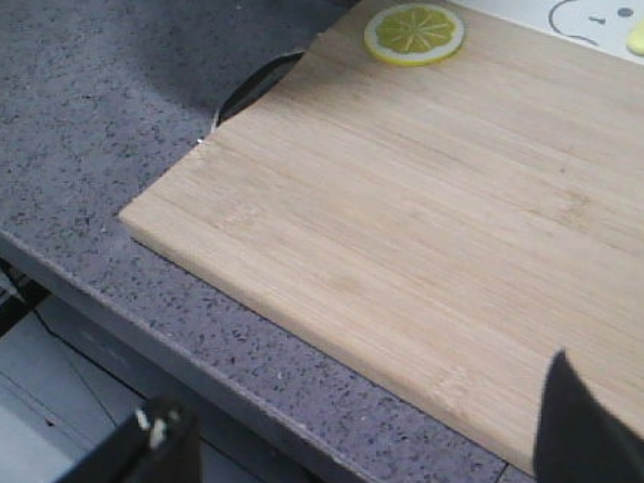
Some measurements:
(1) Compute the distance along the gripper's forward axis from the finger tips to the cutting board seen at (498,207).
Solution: 23.7 cm or so.
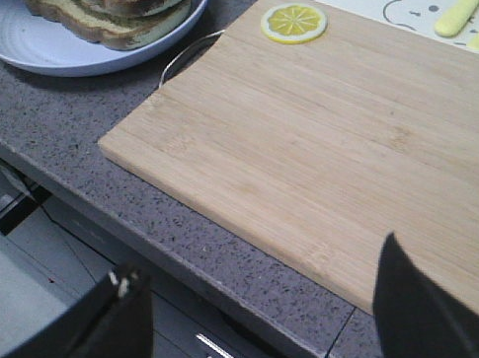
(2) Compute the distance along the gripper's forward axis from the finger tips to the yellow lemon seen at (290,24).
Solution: 35.1 cm or so.
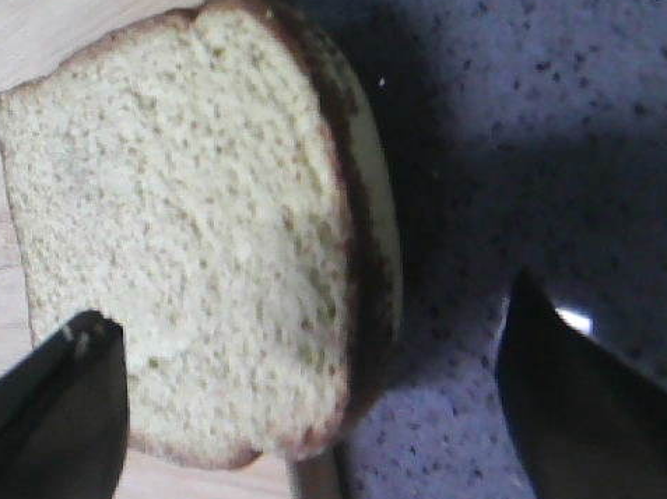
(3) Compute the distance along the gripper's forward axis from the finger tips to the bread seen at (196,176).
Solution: 5.5 cm or so.
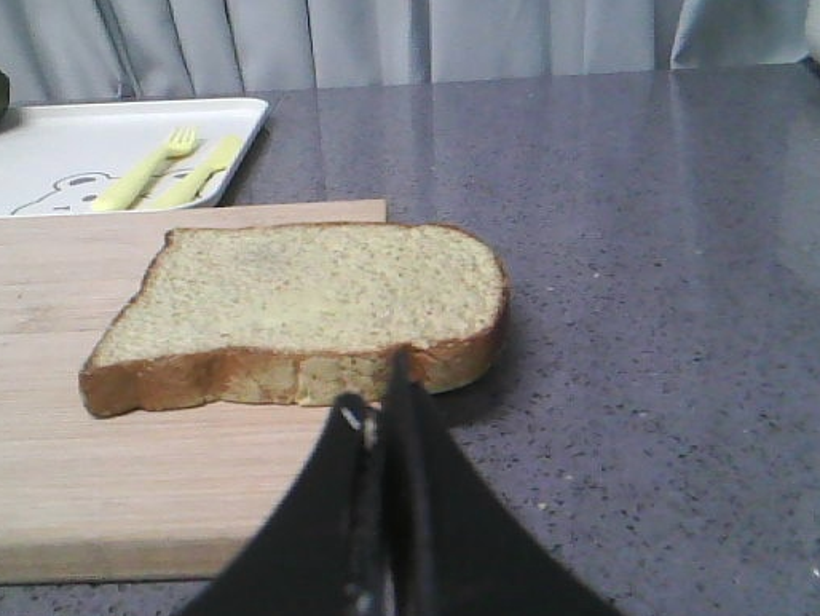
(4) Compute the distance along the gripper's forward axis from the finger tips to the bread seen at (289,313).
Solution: 15.0 cm or so.
